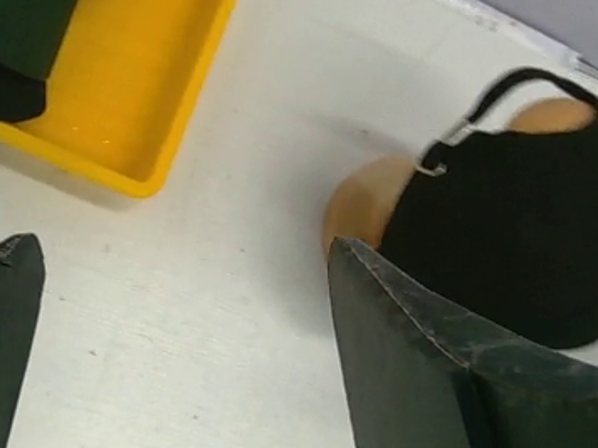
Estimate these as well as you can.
If a hook dragged the yellow tray @ <146, 29> horizontally until it lined up with the picture's centre, would it move left or right?

right

Which side should I shove the black hat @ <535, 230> from, left or right, so it slides out of the frame across the closer side edge?

left

Suppose the picture were reflected as in a mirror. Where would the gripper sit relative to the black hat, left or right?

right

